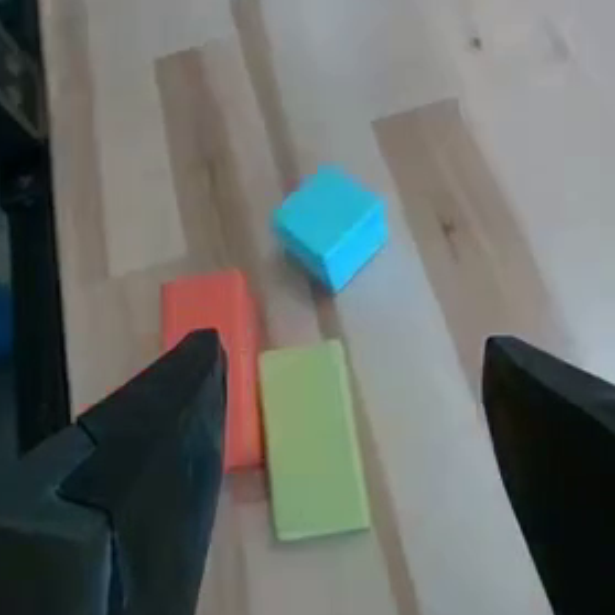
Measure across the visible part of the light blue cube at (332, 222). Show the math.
Actual span ≈ 3.6 cm
Edge pixels: (300, 190), (368, 258)
Span in pixels = √((368 − 300)² + (258 − 190)²) = 96 px
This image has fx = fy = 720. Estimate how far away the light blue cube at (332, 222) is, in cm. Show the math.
Depth = focal length × actual span ÷ span in pixels = 720 × 3.6 ÷ 96 = 27.0 cm
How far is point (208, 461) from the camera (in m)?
0.091
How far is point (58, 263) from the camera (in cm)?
30.2
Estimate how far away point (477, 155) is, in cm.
28.9
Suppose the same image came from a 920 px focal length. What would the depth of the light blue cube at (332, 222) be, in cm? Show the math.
Depth = focal length × actual span ÷ span in pixels = 920 × 3.6 ÷ 96 = 34.5 cm
